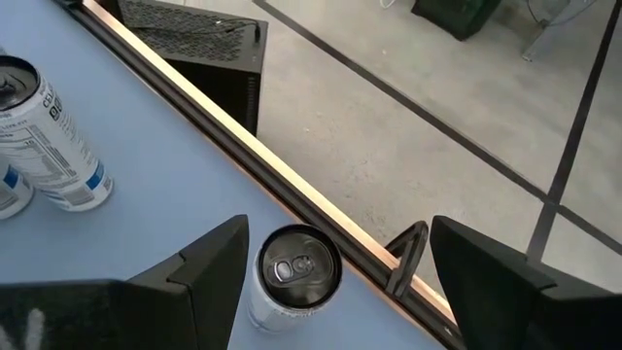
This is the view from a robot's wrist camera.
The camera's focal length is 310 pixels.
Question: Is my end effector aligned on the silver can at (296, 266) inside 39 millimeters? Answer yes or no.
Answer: No

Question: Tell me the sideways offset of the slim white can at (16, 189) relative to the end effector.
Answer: 30.3 centimeters to the left

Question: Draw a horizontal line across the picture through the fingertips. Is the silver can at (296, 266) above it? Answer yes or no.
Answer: No

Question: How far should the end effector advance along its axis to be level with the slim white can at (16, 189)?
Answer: Approx. 18.2 centimeters

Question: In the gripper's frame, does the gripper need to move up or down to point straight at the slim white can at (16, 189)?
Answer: Down

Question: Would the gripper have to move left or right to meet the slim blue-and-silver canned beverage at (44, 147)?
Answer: Left

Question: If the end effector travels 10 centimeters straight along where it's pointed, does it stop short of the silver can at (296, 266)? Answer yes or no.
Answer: No

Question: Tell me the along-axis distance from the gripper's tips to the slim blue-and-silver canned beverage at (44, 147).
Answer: Approx. 13.6 centimeters

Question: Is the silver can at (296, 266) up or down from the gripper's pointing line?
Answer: Down

